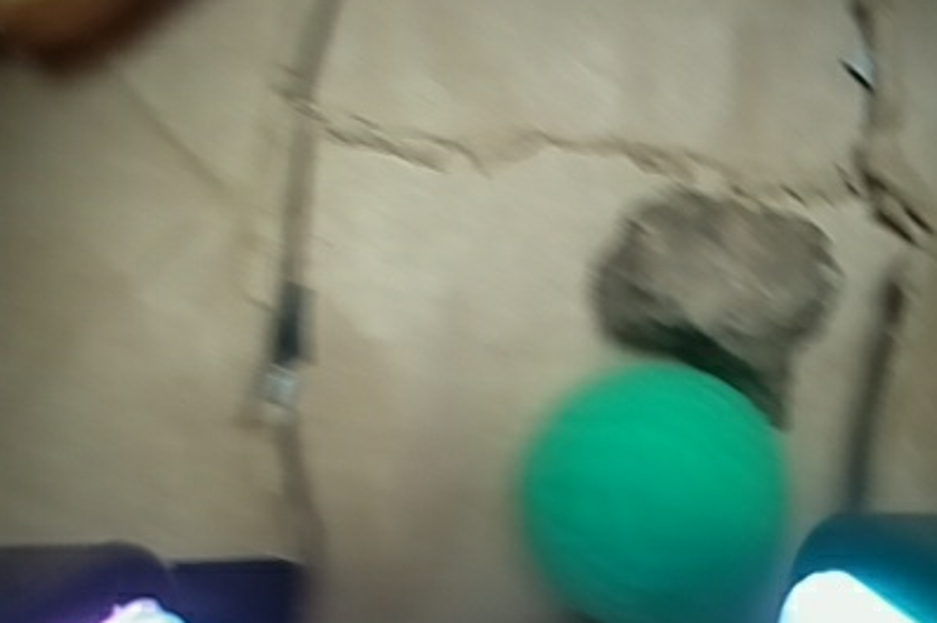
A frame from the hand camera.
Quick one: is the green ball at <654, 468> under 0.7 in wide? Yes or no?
No
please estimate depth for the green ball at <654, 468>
109 mm
